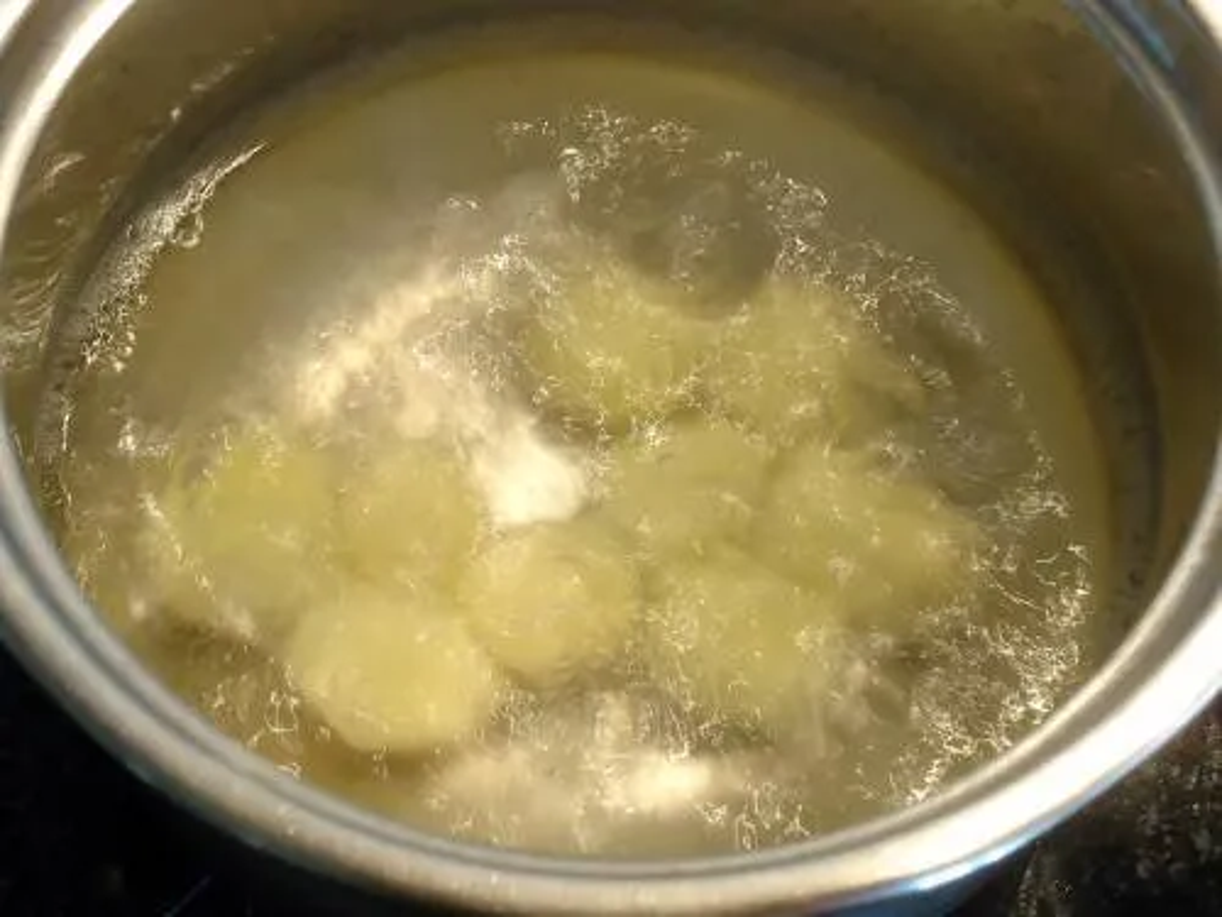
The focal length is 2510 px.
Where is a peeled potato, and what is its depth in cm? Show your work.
Position in the image: (863, 539)
Endpoints: (768, 497), (969, 585)
Apparent span = sqrt((969 - 768)^2 + (585 - 497)^2) = 219 px
Real span ≈ 4.3 cm
Depth = focal length * real span / apparent span = 2510 * 4.3 / 219 = 49.3 cm
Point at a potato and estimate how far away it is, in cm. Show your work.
Position in the image: (392, 673)
Endpoints: (289, 641), (497, 703)
Apparent span = sqrt((497 - 289)^2 + (703 - 641)^2) = 217 px
Real span ≈ 4.0 cm
Depth = focal length * real span / apparent span = 2510 * 4.0 / 217 = 46.3 cm
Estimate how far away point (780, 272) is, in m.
0.540
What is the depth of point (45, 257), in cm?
50.0
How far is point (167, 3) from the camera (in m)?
0.500
